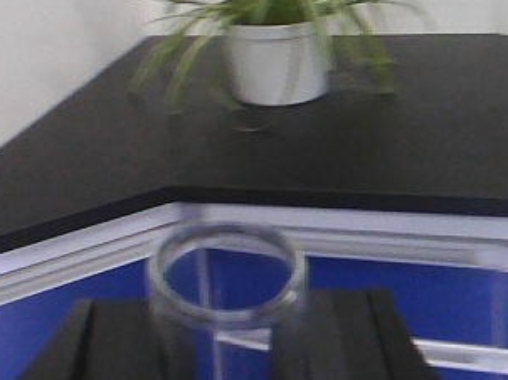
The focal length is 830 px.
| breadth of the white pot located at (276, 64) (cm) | 14.7 |
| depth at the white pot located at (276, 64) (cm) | 121.0 |
